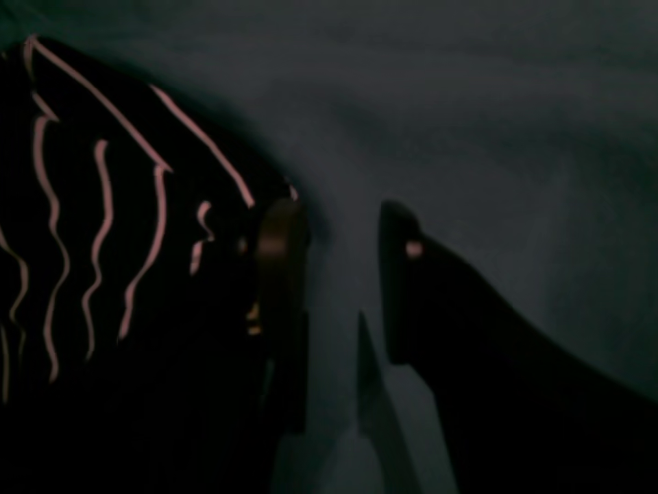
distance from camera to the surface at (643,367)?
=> About 152 millimetres
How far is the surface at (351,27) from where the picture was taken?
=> About 184 millimetres
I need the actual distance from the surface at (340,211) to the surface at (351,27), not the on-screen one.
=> About 92 millimetres
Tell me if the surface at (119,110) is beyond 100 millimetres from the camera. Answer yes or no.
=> Yes
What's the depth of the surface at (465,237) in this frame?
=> About 167 millimetres
